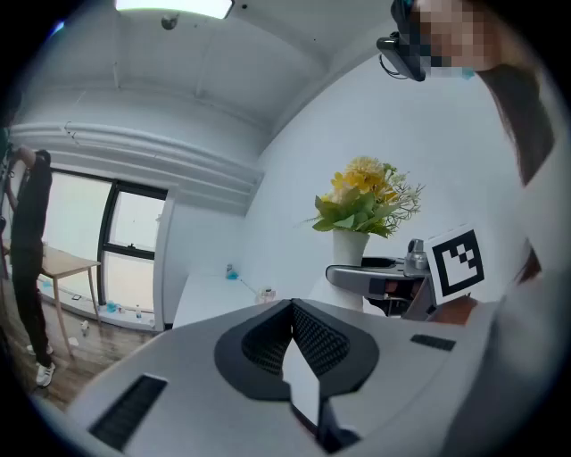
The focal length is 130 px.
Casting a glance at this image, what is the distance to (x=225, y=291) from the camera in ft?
3.17

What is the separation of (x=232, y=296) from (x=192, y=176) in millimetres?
1359

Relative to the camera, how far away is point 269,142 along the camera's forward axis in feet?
5.90

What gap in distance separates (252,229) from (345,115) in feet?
3.95

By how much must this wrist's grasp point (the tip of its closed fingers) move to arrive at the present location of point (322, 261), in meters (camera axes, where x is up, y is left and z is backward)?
(-0.091, -0.156, -0.485)

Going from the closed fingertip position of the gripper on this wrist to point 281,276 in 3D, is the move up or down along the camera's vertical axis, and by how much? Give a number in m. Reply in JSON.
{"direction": "down", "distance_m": 0.246}

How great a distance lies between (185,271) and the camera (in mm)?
1208

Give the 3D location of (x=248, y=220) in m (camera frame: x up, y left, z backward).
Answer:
(0.099, 0.435, -1.503)

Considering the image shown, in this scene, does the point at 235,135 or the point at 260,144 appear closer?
the point at 235,135

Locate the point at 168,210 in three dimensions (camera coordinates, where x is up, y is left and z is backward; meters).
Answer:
(0.203, 1.237, -1.137)

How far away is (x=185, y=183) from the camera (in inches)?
49.46

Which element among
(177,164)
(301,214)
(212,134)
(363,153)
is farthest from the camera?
(212,134)

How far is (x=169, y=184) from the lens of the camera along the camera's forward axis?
1141mm

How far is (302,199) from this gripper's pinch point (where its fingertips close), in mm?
729

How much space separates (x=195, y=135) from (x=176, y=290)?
5.788ft

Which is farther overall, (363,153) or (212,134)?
(212,134)

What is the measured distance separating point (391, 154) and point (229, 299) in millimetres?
1179

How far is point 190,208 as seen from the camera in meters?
1.29

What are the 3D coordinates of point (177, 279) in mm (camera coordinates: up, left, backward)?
(-533, 1158, -1148)

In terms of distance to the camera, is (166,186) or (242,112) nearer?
(166,186)

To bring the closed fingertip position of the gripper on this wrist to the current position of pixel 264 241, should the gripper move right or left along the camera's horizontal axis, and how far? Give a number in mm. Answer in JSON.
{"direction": "left", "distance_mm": 189}

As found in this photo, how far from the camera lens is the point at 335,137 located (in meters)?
0.64

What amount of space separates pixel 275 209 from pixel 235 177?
29.40 inches

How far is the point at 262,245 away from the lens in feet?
3.66

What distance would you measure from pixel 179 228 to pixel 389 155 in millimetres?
1748

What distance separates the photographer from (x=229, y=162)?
1.15 metres

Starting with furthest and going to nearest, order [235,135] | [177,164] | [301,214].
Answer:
[235,135] → [177,164] → [301,214]
